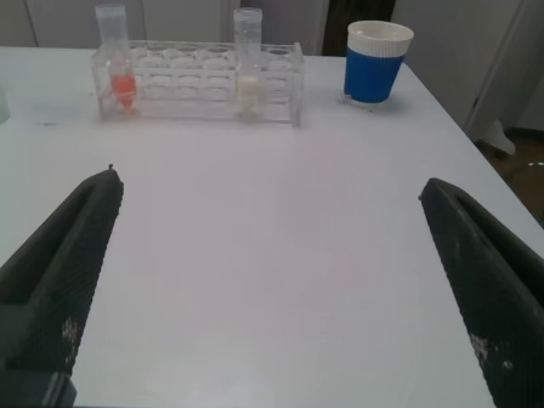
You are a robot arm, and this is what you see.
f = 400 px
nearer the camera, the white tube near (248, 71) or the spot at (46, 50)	white tube near (248, 71)
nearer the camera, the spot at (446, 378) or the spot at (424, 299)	spot at (446, 378)
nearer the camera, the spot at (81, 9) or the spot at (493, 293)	spot at (493, 293)
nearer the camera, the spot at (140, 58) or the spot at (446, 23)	spot at (140, 58)
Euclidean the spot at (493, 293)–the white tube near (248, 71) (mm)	407
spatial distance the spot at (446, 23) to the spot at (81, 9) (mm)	1251
